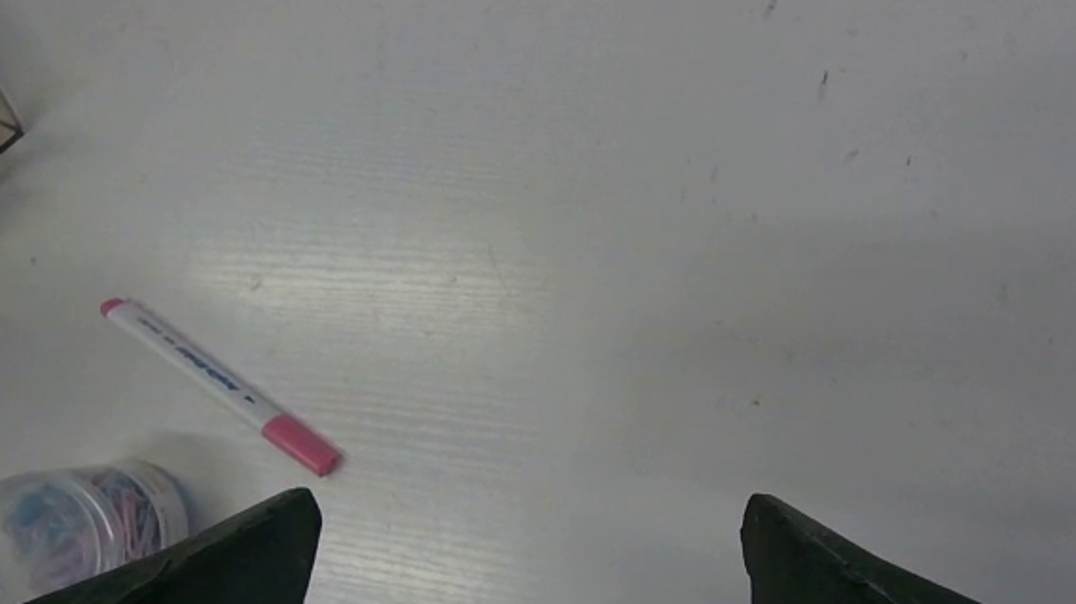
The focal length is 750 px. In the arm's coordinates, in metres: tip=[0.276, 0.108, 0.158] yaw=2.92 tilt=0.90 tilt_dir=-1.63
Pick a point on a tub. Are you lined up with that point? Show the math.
Tub: at (76, 529)
Spot straight below the gripper: (617, 467)
Error right in the picture ≈ -0.193 m
Error up in the picture ≈ -0.023 m
Picture right, in the arm's axes = (cos(yaw), sin(yaw)) = (cos(2.92), sin(2.92)) = (-0.976, 0.220)
Picture up, in the arm's axes = (-sin(yaw), cos(yaw)) = (-0.220, -0.976)
Move = error right · picture right + error up · picture up = -0.193 · (-0.976, 0.220) + (-0.023) · (-0.220, -0.976) = (0.193, -0.020) m
Target = tip + move = (0.276, 0.108) + (0.193, -0.020) = (0.469, 0.088) m
Distance to move = √(0.193² + (-0.020)²) = 0.194 m
Lined up (within 0.02 m)? 0.194 ≥ 0.02, so no
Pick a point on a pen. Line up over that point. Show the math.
Pen: at (218, 387)
Spot straight below the gripper: (617, 467)
Error right in the picture ≈ -0.168 m
Error up in the picture ≈ 0.032 m
Picture right, in the arm's axes = (cos(yaw), sin(yaw)) = (cos(2.92), sin(2.92)) = (-0.976, 0.220)
Picture up, in the arm's axes = (-sin(yaw), cos(yaw)) = (-0.220, -0.976)
Move = error right · picture right + error up · picture up = -0.168 · (-0.976, 0.220) + 0.032 · (-0.220, -0.976) = (0.157, -0.068) m
Target = tip + move = (0.276, 0.108) + (0.157, -0.068) = (0.433, 0.040) m
Distance to move = √(0.157² + (-0.068)²) = 0.171 m
Already lined up (within 0.02 m)? 0.171 ≥ 0.02, so no
